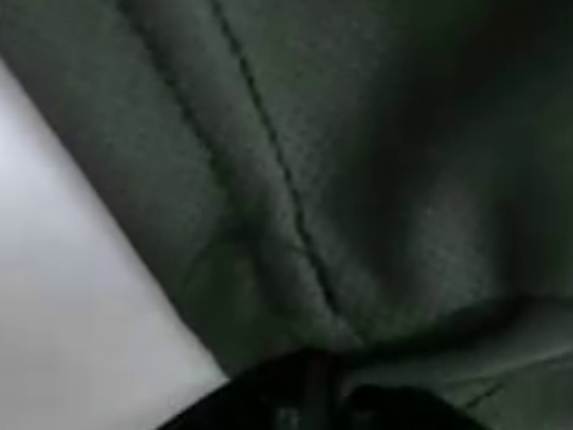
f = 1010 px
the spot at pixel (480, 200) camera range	0.106 m
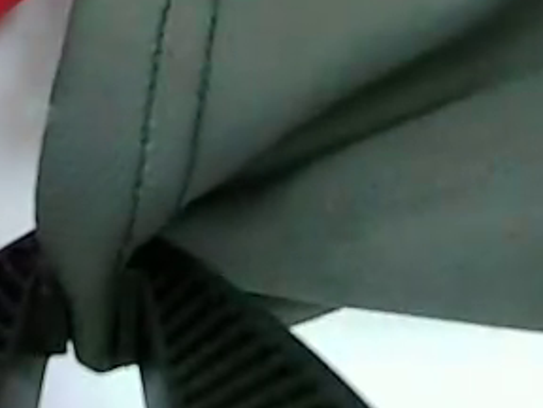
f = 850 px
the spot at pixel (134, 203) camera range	0.123 m
